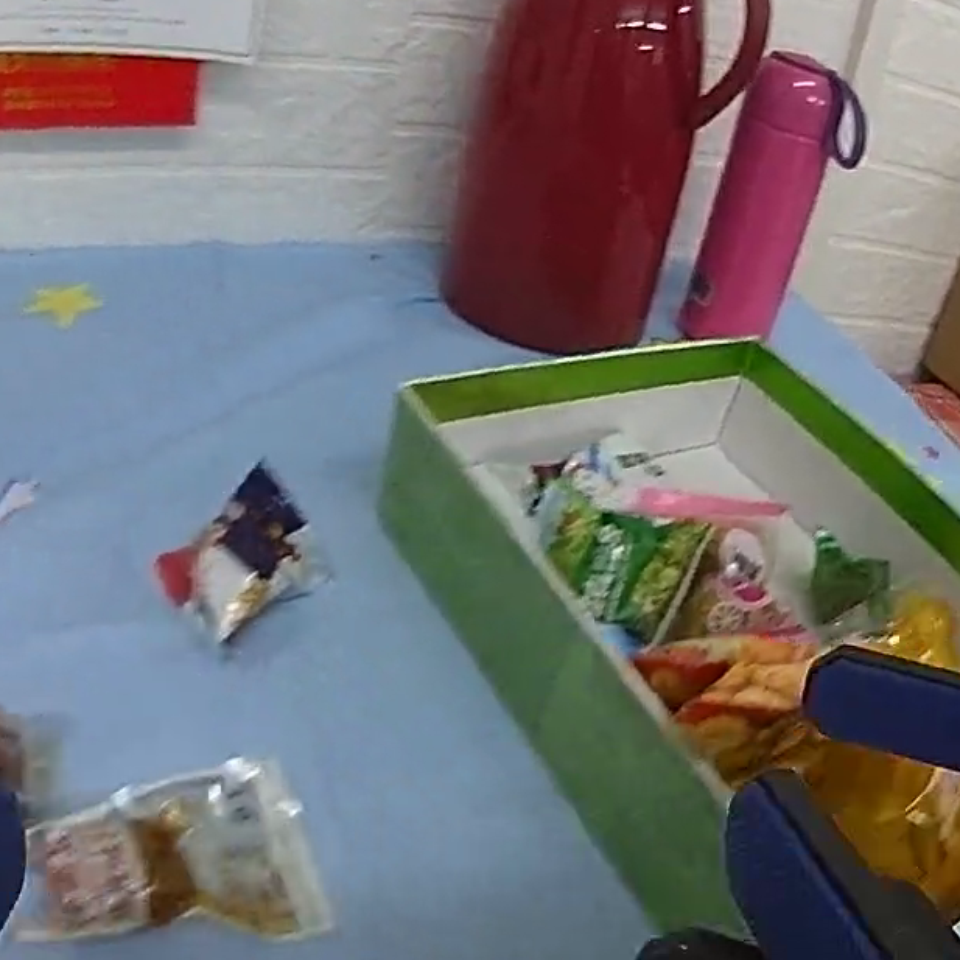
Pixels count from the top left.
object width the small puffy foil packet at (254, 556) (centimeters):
3.8
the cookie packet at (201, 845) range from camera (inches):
11.1
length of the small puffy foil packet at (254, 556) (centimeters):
5.6
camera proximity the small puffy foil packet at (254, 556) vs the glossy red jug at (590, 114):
small puffy foil packet
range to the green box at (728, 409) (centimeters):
48.3
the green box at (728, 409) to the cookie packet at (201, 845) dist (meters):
0.352
